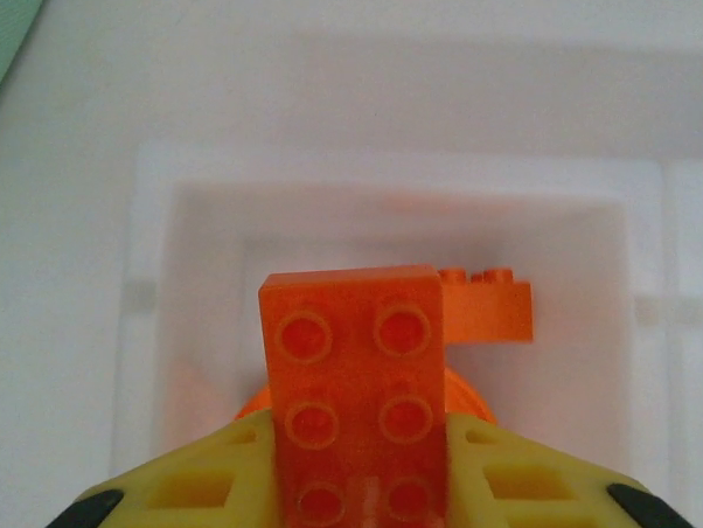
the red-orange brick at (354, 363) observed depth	79 mm
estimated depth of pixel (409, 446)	81 mm
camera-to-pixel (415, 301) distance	78 mm
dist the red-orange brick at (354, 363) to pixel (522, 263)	91 mm
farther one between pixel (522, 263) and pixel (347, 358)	pixel (522, 263)
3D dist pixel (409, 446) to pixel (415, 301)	26 mm
